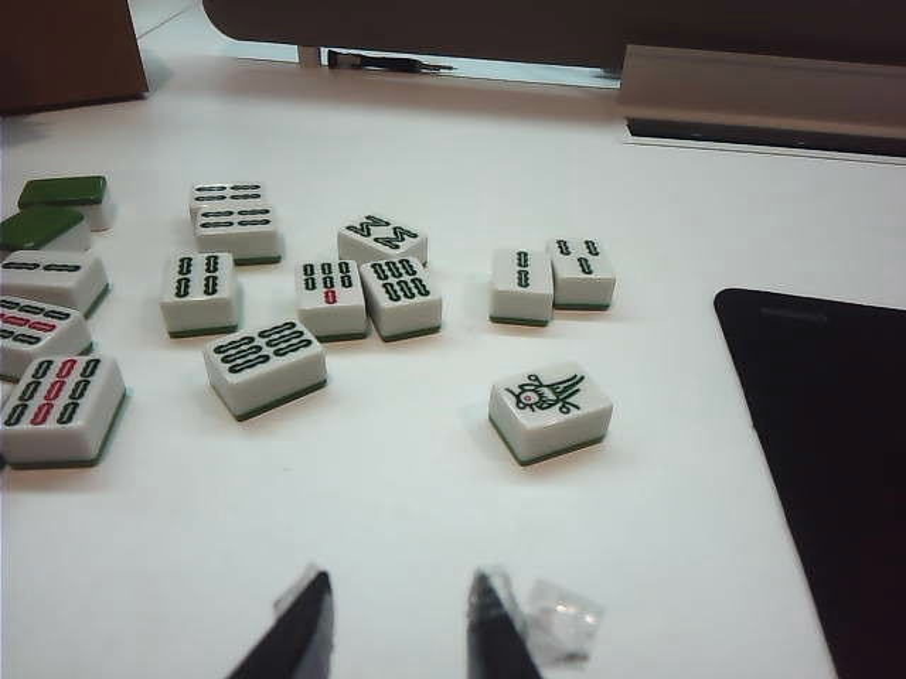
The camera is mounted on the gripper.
To fit around the bird-marked tile at (x=552, y=409), the fingers should spread 0.049 meters.
The segment joining the black mat at (x=834, y=468) and the bird-marked tile at (x=552, y=409) has a length of 0.123 meters.
